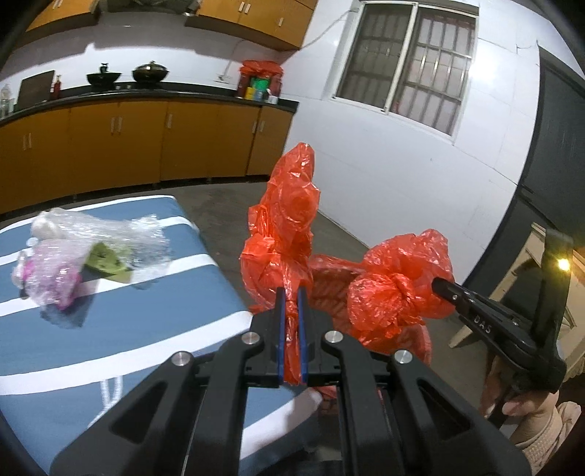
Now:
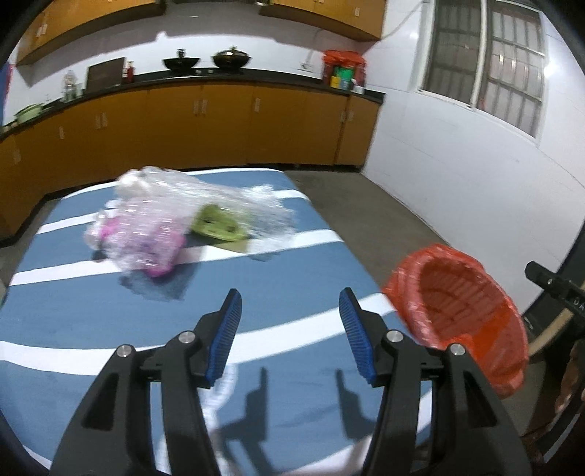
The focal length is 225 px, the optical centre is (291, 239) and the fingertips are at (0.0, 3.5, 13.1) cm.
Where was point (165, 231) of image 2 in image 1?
[62, 274]
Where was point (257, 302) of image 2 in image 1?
[134, 326]
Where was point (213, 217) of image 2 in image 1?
[105, 252]
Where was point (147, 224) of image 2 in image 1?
[50, 268]
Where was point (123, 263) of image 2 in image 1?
[40, 299]
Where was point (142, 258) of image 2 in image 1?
[50, 295]
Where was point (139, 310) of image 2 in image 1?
[54, 338]
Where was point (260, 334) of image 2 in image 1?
[130, 353]
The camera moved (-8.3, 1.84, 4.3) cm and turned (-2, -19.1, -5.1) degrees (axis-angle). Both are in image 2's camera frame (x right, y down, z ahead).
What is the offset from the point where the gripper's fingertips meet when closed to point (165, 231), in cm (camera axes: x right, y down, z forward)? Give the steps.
Same point in image 1: (62, 274)
Lens distortion: too large to triangulate
Estimated depth ≈ 19.6 cm
Right of the camera ≈ -12.4 cm
Down from the camera ≈ -0.8 cm
From the fingertips = (right, down, depth) − fingertips = (-12.4, -0.8, 19.6) − (0.0, 3.5, 13.1) = (-12.4, -4.3, 6.5) cm
If I closed now, would that point be between the fingertips? no
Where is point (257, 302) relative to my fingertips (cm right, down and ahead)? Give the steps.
Same point in image 1: (134, 326)
Lens distortion: too large to triangulate
Estimated depth ≈ 21.9 cm
Right of the camera ≈ -3.4 cm
Down from the camera ≈ 6.3 cm
From the fingertips = (right, down, depth) − fingertips = (-3.4, 6.3, 21.9) − (0.0, 3.5, 13.1) = (-3.4, 2.8, 8.8) cm
If I closed now, would that point be between the fingertips? no
